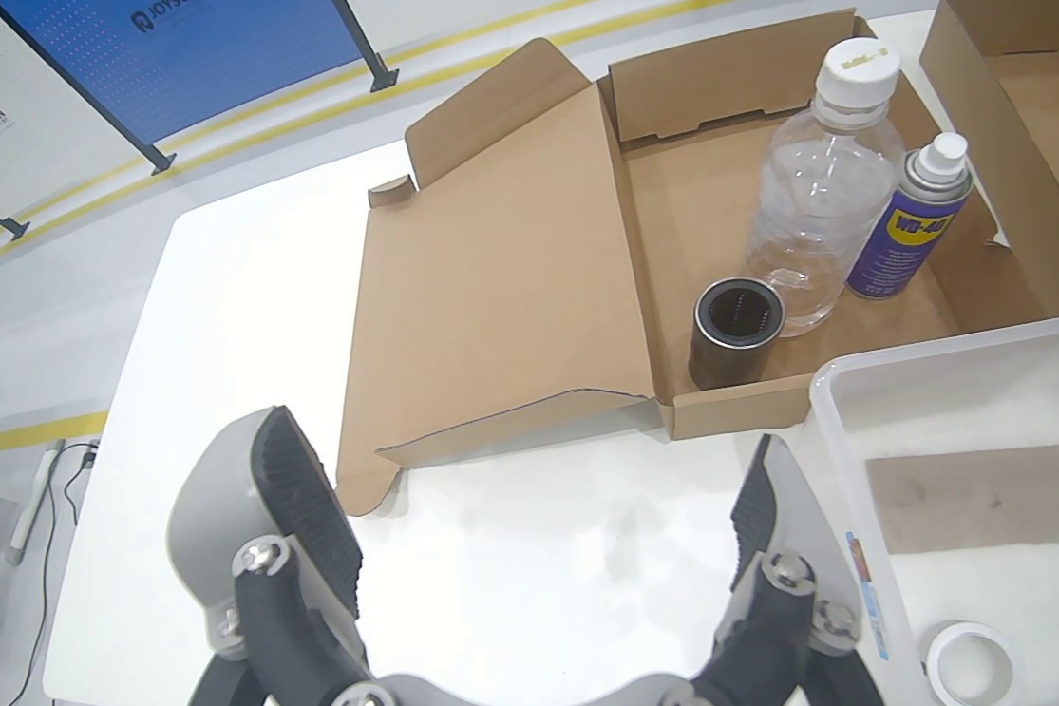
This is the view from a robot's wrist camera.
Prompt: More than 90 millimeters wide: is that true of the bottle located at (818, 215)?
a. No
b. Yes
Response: a. No

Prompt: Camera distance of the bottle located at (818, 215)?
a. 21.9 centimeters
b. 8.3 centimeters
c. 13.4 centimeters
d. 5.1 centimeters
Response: a. 21.9 centimeters

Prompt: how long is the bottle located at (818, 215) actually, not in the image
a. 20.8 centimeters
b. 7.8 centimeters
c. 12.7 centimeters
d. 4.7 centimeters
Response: c. 12.7 centimeters

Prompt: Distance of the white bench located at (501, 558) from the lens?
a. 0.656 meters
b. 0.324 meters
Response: b. 0.324 meters

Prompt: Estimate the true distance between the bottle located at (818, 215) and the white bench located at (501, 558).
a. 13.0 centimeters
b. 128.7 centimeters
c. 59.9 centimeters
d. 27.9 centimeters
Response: d. 27.9 centimeters

